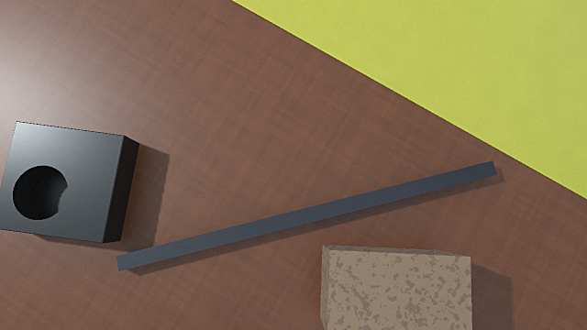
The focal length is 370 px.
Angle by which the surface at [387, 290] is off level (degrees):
0
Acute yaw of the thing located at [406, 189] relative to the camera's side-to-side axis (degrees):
14
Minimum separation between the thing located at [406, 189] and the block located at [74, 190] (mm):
9
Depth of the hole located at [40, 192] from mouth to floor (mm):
20
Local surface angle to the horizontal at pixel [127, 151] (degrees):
90
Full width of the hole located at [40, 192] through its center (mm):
34
